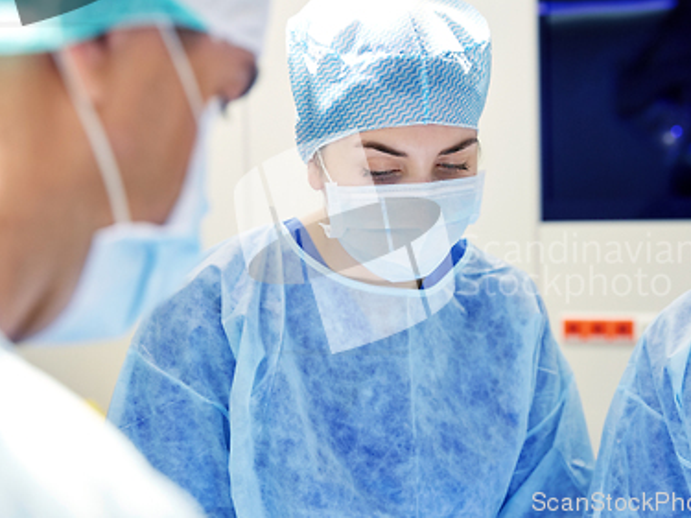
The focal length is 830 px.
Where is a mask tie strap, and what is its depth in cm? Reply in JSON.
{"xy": [96, 141], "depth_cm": 54.9}
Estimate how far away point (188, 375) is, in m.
0.81
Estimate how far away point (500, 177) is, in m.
0.94
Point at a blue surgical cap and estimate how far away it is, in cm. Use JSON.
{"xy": [386, 63], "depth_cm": 79.7}
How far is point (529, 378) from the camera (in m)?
0.89
